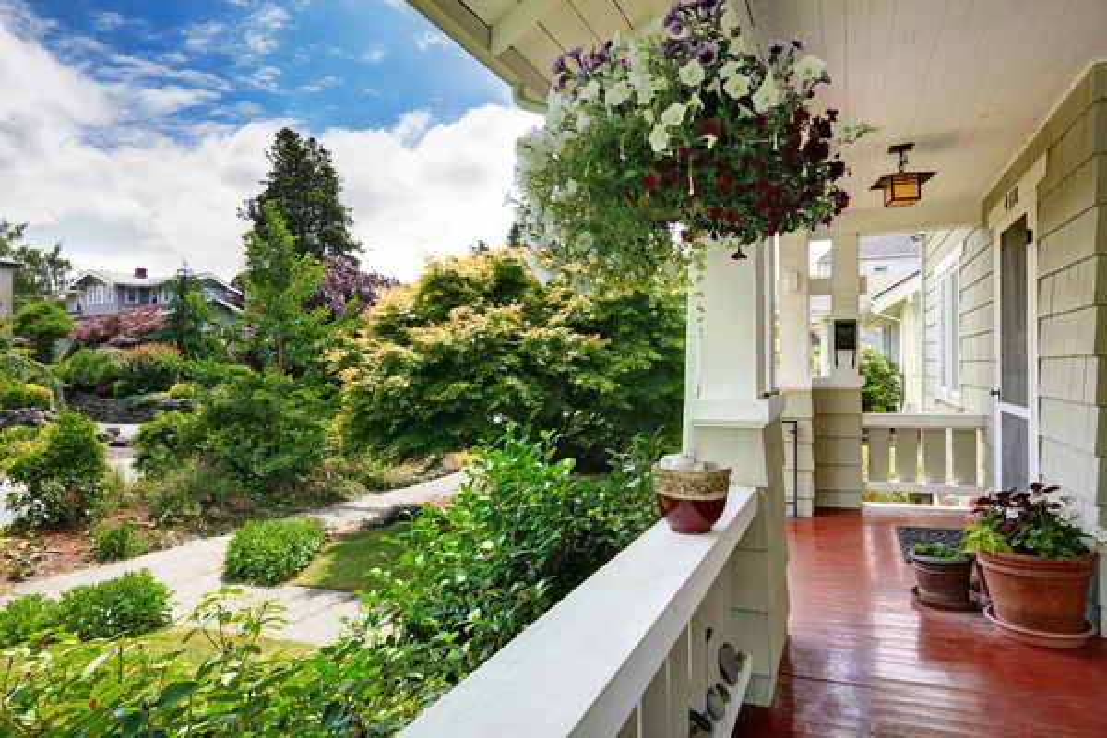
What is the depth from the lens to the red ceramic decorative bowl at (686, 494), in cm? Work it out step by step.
Edge pixels: (690, 455), (690, 535)
True size across the line of sight ≈ 17.9 cm
Size in pixels = 535 − 455 = 80 px
Focal length ≈ 630 px
Depth = focal length × true size / size in pixels = 630 × 17.9 / 80 = 141.0 cm
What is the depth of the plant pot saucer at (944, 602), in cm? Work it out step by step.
Edge pixels: (911, 597), (979, 603)
True size across the line of sight ≈ 29.1 cm
Size in pixels = √((979 − 911)² + (603 − 597)²) = 68 px
Depth = focal length × true size / size in pixels = 630 × 29.1 / 68 = 269.6 cm
